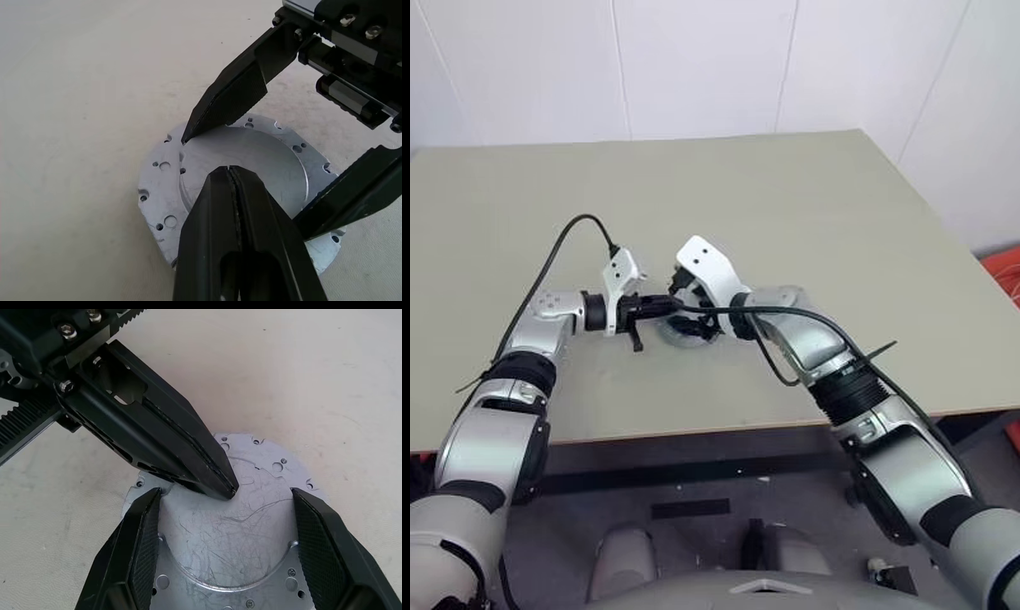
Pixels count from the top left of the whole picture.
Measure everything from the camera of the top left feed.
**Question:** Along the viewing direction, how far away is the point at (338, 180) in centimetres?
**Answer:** Approximately 8.1cm

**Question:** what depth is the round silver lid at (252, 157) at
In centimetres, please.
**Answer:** Approximately 11.7cm

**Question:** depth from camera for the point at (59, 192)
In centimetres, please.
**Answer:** Approximately 14.0cm

